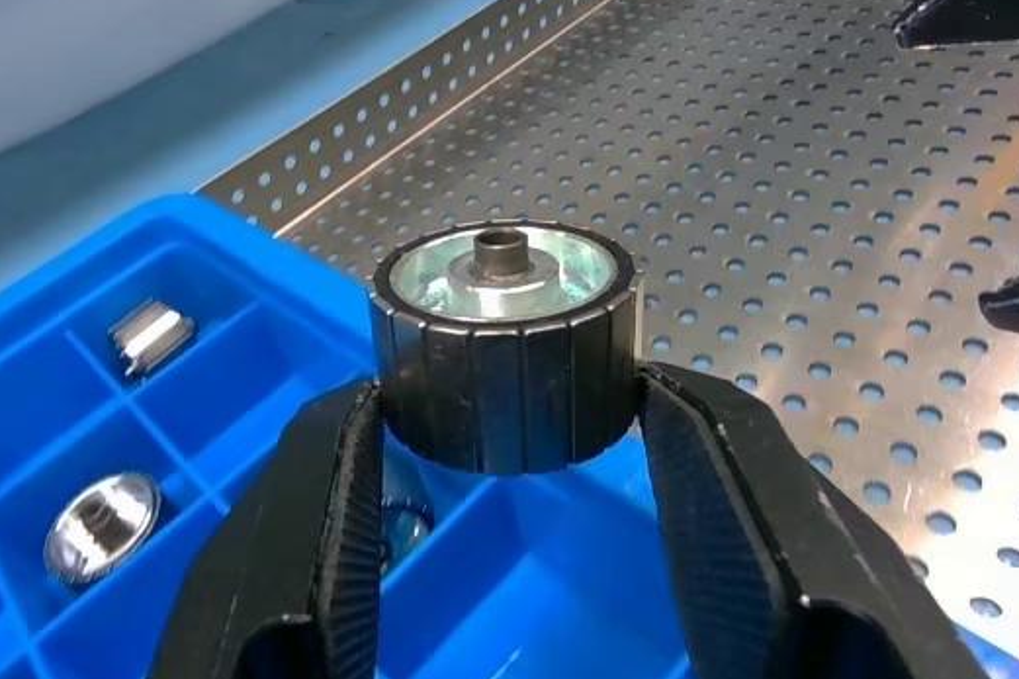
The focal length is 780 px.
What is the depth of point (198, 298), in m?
0.283
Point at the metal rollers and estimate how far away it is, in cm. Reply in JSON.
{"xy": [501, 335], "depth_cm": 8.7}
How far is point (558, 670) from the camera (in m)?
0.187
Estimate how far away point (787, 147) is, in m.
0.329
